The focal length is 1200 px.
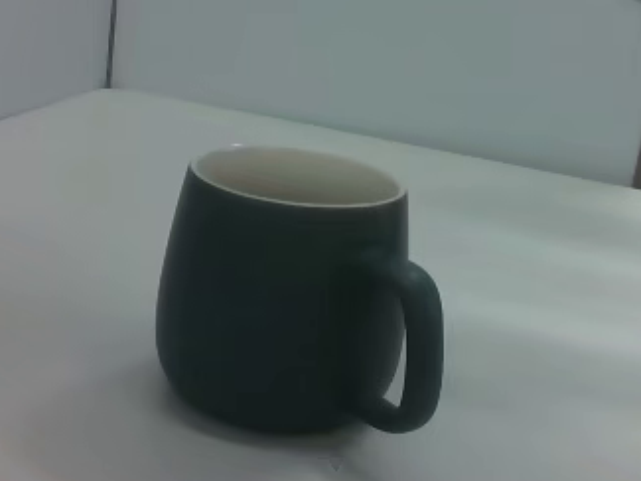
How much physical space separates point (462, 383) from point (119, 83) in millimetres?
518

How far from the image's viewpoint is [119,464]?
1.303ft

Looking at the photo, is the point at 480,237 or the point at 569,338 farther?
the point at 480,237

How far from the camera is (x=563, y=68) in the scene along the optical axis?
827 millimetres

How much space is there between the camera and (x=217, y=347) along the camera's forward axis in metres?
0.42

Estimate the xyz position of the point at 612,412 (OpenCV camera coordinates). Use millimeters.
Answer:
(114, 68, 482)

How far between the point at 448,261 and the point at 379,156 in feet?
0.67

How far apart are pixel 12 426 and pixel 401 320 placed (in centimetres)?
13.9

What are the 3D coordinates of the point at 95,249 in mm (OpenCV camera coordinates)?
(-109, 4, 583)

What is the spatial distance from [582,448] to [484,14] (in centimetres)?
44.8

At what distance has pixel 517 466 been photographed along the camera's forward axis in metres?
0.43

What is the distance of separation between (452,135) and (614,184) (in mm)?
116

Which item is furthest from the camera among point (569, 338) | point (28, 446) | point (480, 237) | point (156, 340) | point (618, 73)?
point (618, 73)

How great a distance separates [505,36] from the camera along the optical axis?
0.83m

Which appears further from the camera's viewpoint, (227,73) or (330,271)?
(227,73)

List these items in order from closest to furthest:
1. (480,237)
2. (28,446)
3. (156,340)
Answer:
(28,446)
(156,340)
(480,237)

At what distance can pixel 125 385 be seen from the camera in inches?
17.78

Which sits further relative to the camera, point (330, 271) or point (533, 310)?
point (533, 310)

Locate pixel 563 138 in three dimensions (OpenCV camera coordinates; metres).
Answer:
(0.169, -0.071, 0.840)

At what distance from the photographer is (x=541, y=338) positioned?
0.55 m

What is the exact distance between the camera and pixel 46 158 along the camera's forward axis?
28.35 inches

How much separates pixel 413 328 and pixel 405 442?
2.32 inches

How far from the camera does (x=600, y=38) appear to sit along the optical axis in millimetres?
815
